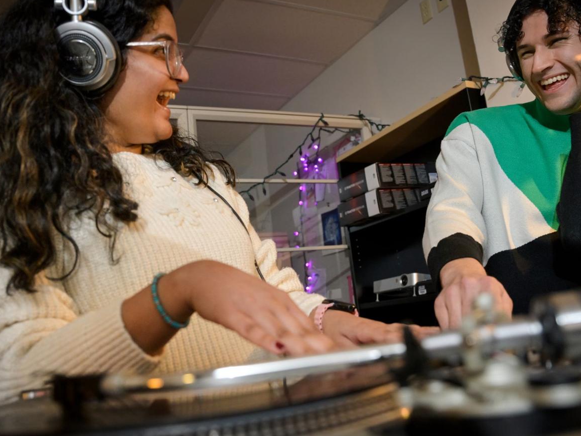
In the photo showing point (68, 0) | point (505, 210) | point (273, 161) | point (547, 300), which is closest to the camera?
point (547, 300)

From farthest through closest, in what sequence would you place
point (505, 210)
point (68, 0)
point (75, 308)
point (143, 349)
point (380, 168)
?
point (380, 168), point (505, 210), point (68, 0), point (75, 308), point (143, 349)

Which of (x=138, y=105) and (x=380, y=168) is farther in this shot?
(x=380, y=168)

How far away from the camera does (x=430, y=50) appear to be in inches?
116

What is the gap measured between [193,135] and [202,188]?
1.73m

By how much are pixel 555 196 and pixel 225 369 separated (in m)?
1.05

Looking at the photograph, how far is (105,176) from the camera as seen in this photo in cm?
88

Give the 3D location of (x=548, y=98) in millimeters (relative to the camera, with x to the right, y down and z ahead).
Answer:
(547, -254, 1220)

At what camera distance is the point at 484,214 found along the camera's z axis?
4.13 ft

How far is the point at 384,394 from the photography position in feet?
1.20

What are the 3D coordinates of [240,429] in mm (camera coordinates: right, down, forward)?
(-26, 110, 311)

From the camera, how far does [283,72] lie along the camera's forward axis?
151 inches

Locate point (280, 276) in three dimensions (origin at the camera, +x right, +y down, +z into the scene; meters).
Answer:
(-0.02, 0.11, 1.08)

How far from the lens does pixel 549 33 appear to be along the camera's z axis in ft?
4.01

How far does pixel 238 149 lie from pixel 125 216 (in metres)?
4.03

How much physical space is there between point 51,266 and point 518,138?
1.00 meters

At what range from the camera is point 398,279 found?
2345mm

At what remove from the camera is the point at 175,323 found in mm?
612

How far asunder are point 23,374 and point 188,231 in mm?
364

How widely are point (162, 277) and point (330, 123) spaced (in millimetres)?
2807

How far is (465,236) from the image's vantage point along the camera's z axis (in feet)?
3.66

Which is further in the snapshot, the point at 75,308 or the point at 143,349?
the point at 75,308

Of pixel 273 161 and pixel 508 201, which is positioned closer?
pixel 508 201
